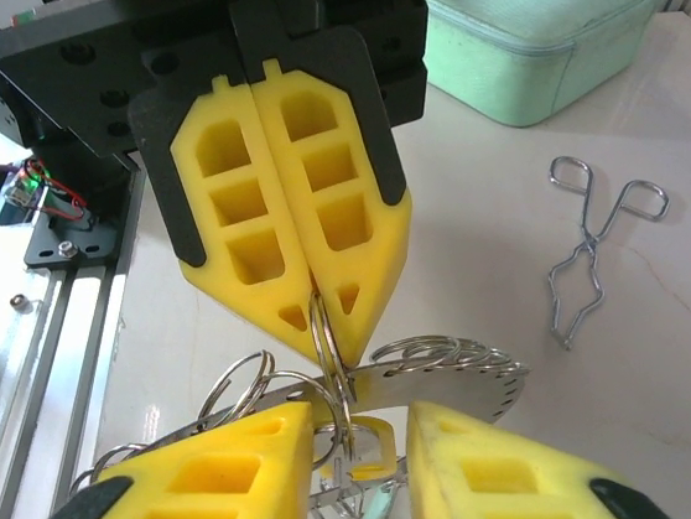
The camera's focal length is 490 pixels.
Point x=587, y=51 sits 46.5 cm from the camera.
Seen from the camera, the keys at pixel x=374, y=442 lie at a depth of 12.2 cm.
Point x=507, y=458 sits 7.1 cm from the camera.
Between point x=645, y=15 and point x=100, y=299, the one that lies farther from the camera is point x=645, y=15.
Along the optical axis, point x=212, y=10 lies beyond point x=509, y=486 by 3.5 cm.
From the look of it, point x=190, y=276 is 10.2 cm from the camera.
